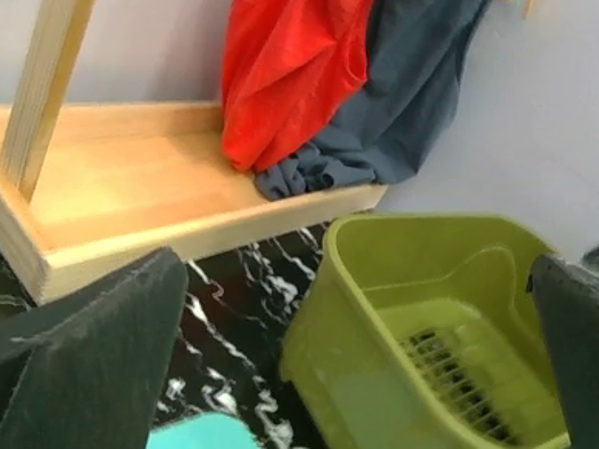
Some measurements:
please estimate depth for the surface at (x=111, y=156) It's about 78.4 centimetres away.
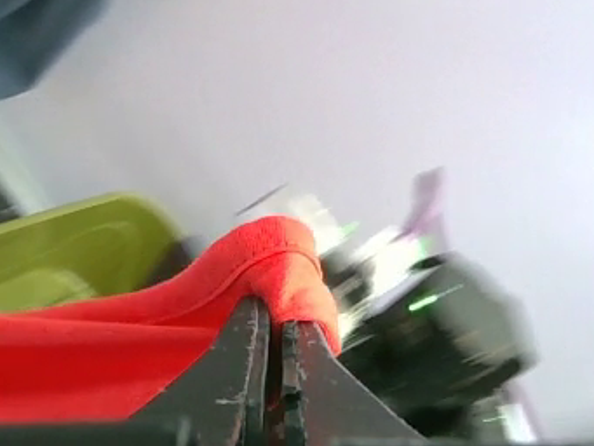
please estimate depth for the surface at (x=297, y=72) It's about 73.8 centimetres away.
